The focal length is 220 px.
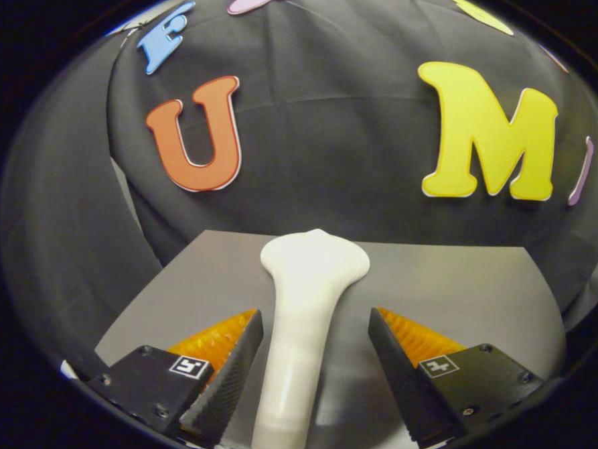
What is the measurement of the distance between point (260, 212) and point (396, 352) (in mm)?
430

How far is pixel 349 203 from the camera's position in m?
0.417

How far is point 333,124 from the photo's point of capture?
33.9 centimetres

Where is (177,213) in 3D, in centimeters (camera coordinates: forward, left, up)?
(53.1, 34.1, 3.6)

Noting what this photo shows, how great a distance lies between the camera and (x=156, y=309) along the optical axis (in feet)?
0.519

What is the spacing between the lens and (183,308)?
16.1 cm

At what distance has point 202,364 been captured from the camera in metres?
0.065

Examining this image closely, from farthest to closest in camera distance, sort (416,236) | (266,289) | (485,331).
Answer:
1. (416,236)
2. (266,289)
3. (485,331)

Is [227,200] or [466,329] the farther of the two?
[227,200]

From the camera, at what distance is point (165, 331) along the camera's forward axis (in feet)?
0.444

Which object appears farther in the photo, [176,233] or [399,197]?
[176,233]

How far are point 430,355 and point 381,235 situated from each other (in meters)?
0.394

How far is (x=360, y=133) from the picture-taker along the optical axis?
336mm

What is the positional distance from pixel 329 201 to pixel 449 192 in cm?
24.8

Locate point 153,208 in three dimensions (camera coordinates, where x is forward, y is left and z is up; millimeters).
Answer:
(537, 439, 55)

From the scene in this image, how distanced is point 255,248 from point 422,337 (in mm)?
184

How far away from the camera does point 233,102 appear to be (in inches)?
13.88
